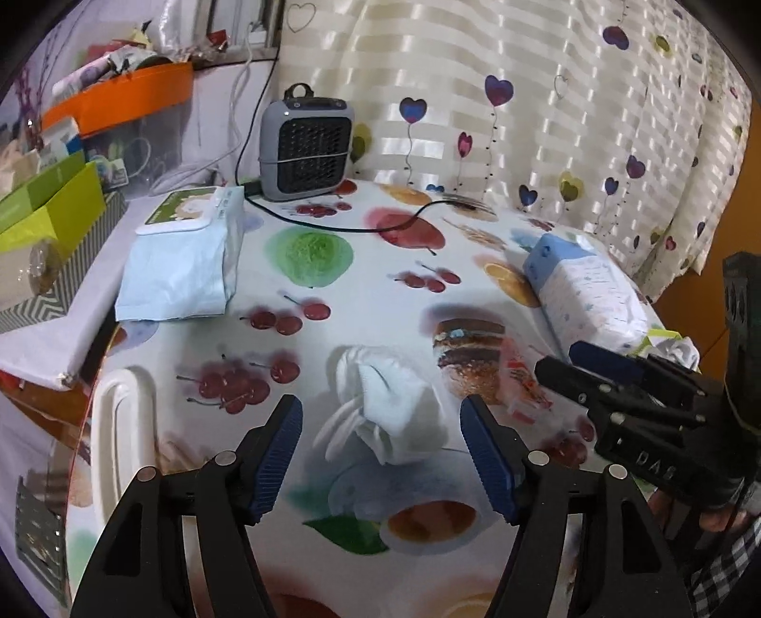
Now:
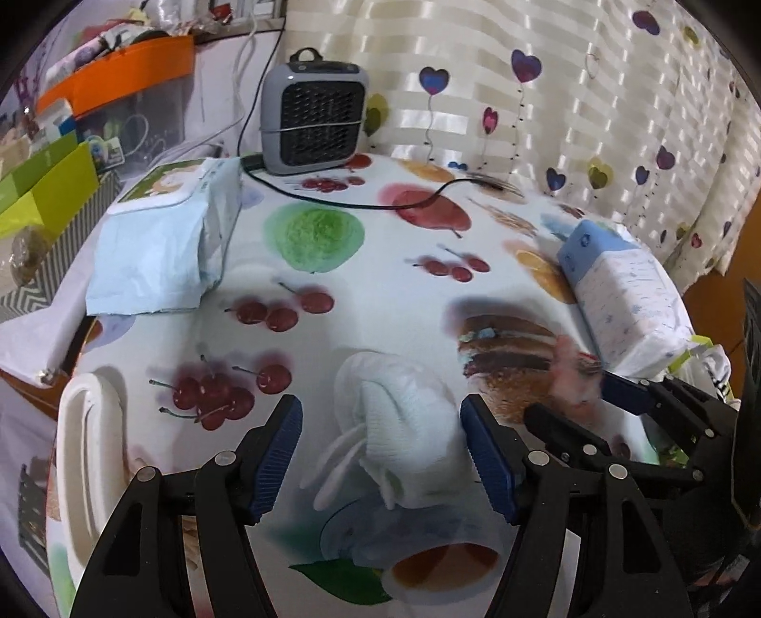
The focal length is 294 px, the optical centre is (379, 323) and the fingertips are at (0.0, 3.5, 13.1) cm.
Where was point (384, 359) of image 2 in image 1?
[374, 349]
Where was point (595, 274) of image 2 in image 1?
[554, 280]
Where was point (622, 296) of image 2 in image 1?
[576, 297]
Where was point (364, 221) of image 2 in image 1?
[352, 243]
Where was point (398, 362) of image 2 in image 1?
[385, 350]
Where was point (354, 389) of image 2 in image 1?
[351, 374]
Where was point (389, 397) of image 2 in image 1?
[379, 375]
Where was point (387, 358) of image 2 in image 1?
[376, 349]
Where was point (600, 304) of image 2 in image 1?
[559, 305]
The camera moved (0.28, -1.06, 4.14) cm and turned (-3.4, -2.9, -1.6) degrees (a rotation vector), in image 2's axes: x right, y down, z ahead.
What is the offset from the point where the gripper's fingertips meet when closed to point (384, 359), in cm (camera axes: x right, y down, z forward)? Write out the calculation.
Match in image 1: (374, 349)
Lens distortion: small
With the camera's turn undone = (374, 349) rotated by (3.4, 2.9, 1.6) degrees = (388, 332)
Shift in y = 332 - 359 = -27 px
Pixels from centre = 332 - 323 = 9 px
Depth = (focal length · move down - pixels from centre · move ahead) / shift = (294 · (-1.06) - 9 · 4.14) / (-27) = (-311.64 - 37.26) / (-27) = -348.9 / (-27) = 12.9 cm
Right of the camera = (x - centre x) · depth / focal length = (384 - 379) · 12.9 / 294 = 0.2 cm
Down from the camera = (y - centre y) · depth / focal length = (359 - 323) · 12.9 / 294 = 1.6 cm
From the fingertips = (right, down, depth) - fingertips = (0.2, 1.6, 12.9) - (0.0, 3.5, 13.1) = (0.2, -1.9, -0.2) cm
Between the fingers? no
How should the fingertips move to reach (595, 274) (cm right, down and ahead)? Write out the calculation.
Match in image 1: (554, 280)
Lens distortion: too large to triangulate
Estimated depth ≈ 20.0 cm
Right of the camera ≈ 18.5 cm
Down from the camera ≈ -4.2 cm
From the fingertips = (right, down, depth) - fingertips = (18.5, -4.2, 20.0) - (0.0, 3.5, 13.1) = (18.5, -7.7, 6.9) cm
Between the fingers? no
